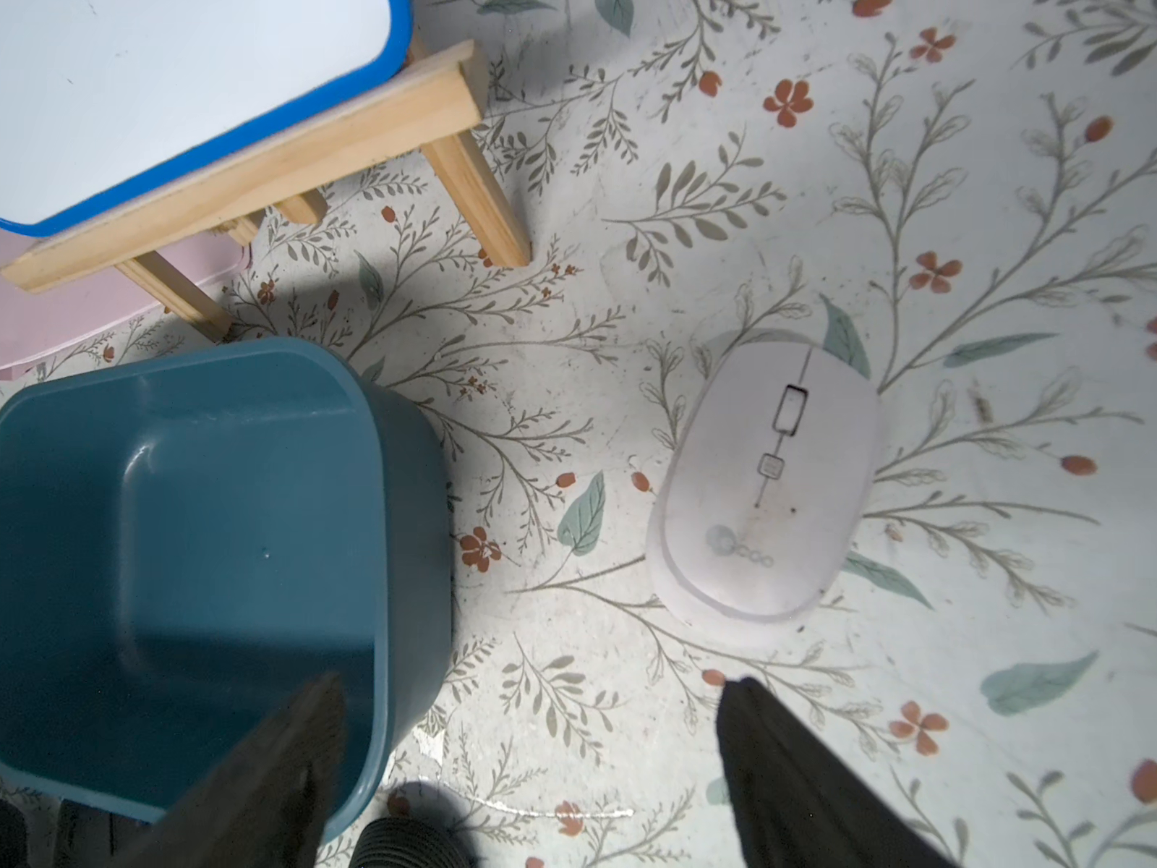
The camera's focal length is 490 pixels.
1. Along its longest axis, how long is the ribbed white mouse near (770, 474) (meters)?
~0.098m.
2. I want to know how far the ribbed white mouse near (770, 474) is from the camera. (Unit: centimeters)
~15.4cm.
